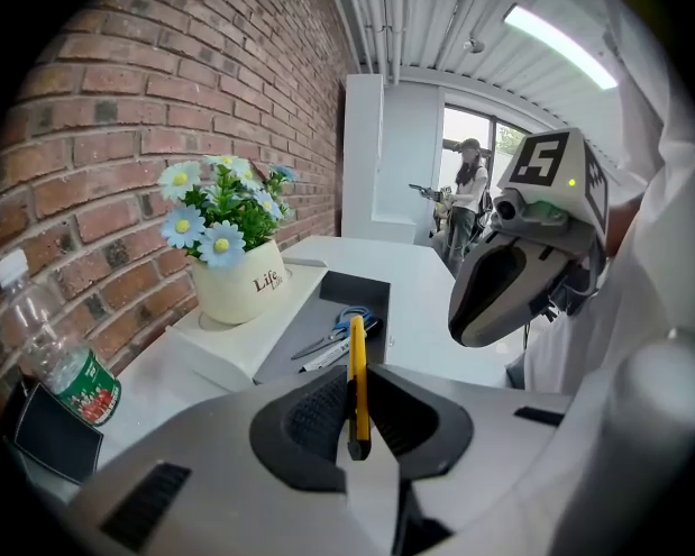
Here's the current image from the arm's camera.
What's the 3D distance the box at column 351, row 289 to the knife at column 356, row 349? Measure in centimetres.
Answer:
21.7 centimetres.
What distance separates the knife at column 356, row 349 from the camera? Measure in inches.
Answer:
5.0 inches.
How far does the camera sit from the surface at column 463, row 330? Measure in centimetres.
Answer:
11.3 centimetres.
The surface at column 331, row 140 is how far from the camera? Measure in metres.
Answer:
0.996 metres.
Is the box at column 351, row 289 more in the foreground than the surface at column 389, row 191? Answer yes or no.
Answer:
Yes.
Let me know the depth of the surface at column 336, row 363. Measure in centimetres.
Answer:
21.4 centimetres.
